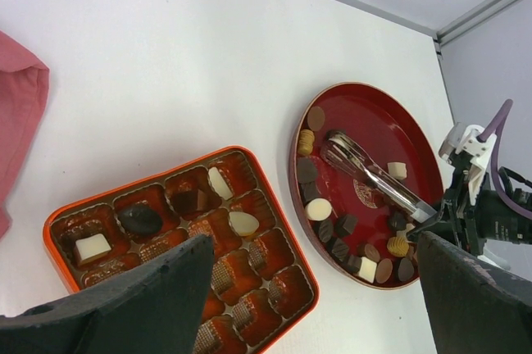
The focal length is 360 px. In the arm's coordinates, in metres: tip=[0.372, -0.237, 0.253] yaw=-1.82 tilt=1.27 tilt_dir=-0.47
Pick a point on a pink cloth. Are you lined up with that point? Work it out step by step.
Pink cloth: at (7, 74)
Where the gripper would land if lowered vertically: (165, 279)
Offset right in the picture ≈ -0.143 m
Offset up in the picture ≈ 0.144 m
Picture right, in the arm's axes = (cos(yaw), sin(yaw)) = (cos(-1.82), sin(-1.82)) = (-0.247, -0.969)
Picture up, in the arm's axes = (-sin(yaw), cos(yaw)) = (0.969, -0.247)
Move = offset right · picture right + offset up · picture up = -0.143 · (-0.247, -0.969) + 0.144 · (0.969, -0.247) = (0.175, 0.103) m
Target = tip + move = (0.372, -0.237) + (0.175, 0.103) = (0.547, -0.134) m
Distance to move = √(0.175² + 0.103²) = 0.203 m
Lined up (within 0.02 m)? 0.203 ≥ 0.02, so no
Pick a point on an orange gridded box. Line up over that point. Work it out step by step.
Orange gridded box: at (263, 292)
Where the gripper would land if lowered vertically: (165, 279)
Offset right in the picture ≈ 0.084 m
Offset up in the picture ≈ -0.011 m
Picture right, in the arm's axes = (cos(yaw), sin(yaw)) = (cos(-1.82), sin(-1.82)) = (-0.247, -0.969)
Picture up, in the arm's axes = (-sin(yaw), cos(yaw)) = (0.969, -0.247)
Move = offset right · picture right + offset up · picture up = 0.084 · (-0.247, -0.969) + (-0.011) · (0.969, -0.247) = (-0.031, -0.079) m
Target = tip + move = (0.372, -0.237) + (-0.031, -0.079) = (0.341, -0.316) m
Distance to move = √((-0.031)² + (-0.079)²) = 0.085 m
Lined up to begin with (within 0.02 m)? 0.085 ≥ 0.02, so no
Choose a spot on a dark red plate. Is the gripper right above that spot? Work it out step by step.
Dark red plate: at (365, 112)
Where the gripper would land if lowered vertically: (165, 279)
Offset right in the picture ≈ 0.263 m
Offset up in the picture ≈ 0.268 m
Picture right, in the arm's axes = (cos(yaw), sin(yaw)) = (cos(-1.82), sin(-1.82)) = (-0.247, -0.969)
Picture up, in the arm's axes = (-sin(yaw), cos(yaw)) = (0.969, -0.247)
Move = offset right · picture right + offset up · picture up = 0.263 · (-0.247, -0.969) + 0.268 · (0.969, -0.247) = (0.195, -0.321) m
Target = tip + move = (0.372, -0.237) + (0.195, -0.321) = (0.567, -0.558) m
Distance to move = √(0.195² + (-0.321)²) = 0.376 m
Lined up (within 0.02 m)? 0.376 ≥ 0.02, so no
